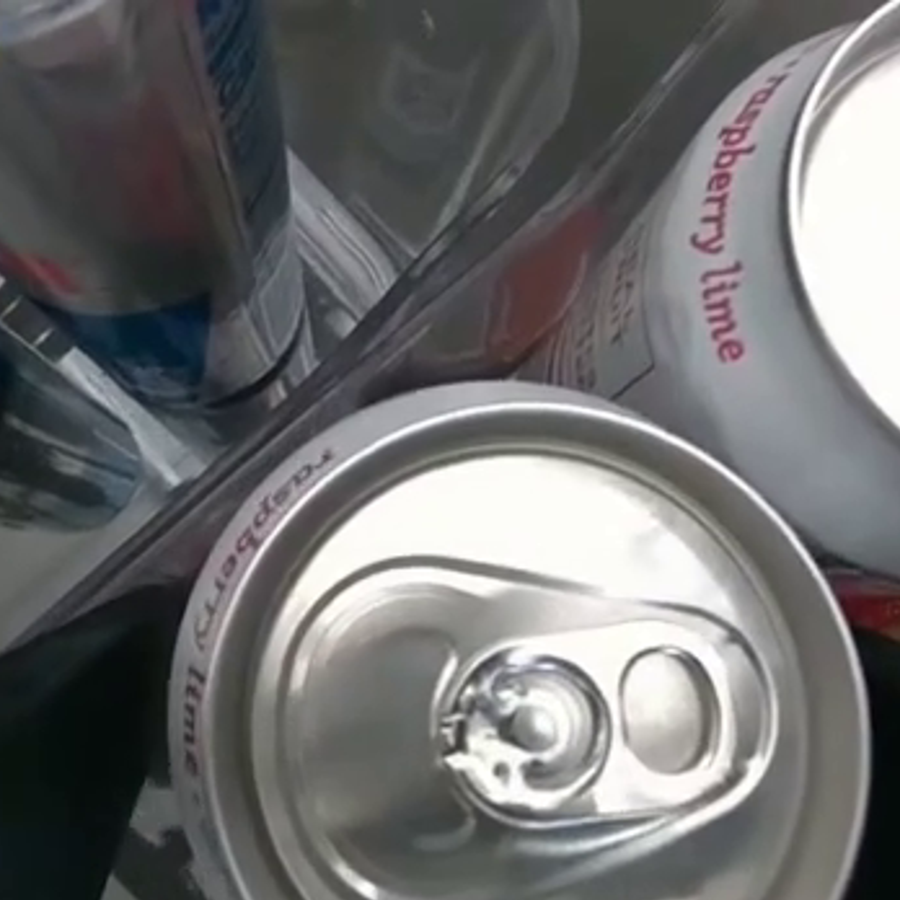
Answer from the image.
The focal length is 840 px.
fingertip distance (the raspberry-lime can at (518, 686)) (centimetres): 3.6
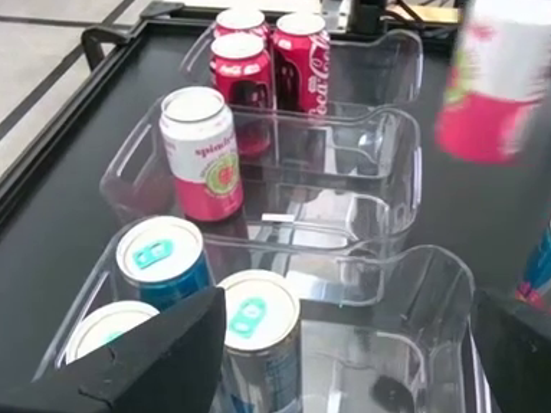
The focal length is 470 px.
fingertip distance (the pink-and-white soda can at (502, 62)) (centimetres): 17.5
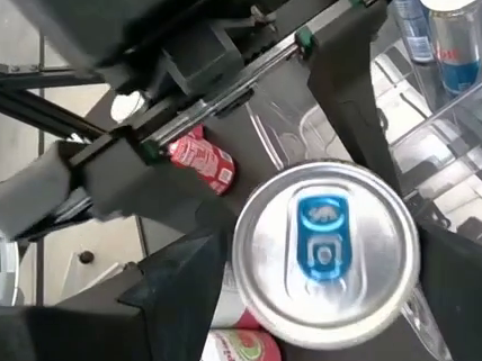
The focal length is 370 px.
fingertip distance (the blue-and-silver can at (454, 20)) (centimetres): 24.7
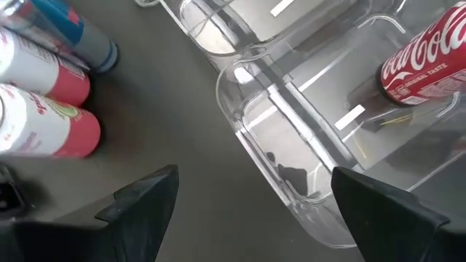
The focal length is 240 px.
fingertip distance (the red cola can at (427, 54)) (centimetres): 19.9
